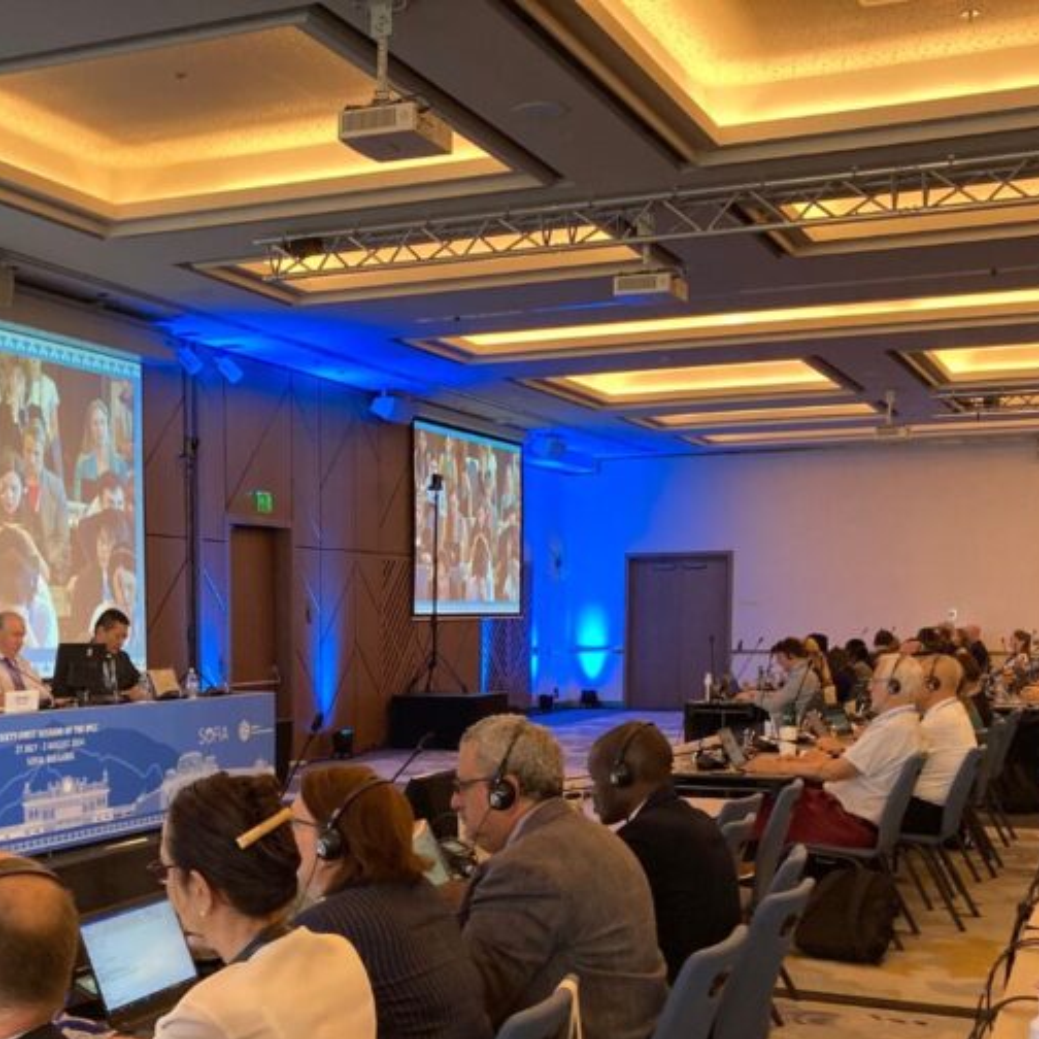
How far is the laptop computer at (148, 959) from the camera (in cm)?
285.9
